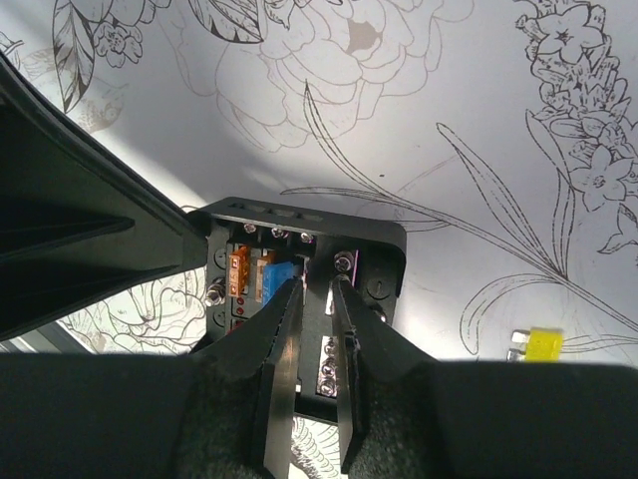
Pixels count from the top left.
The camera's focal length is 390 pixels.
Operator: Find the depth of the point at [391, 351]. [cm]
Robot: approx. 8.0 cm
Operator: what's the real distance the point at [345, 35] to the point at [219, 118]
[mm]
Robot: approx. 64 mm
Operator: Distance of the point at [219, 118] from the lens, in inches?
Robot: approx. 6.8 in
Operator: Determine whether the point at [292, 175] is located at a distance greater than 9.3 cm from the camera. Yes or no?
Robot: yes
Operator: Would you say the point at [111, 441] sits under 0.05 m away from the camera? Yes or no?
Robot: yes
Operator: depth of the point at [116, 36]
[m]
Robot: approx. 0.173 m
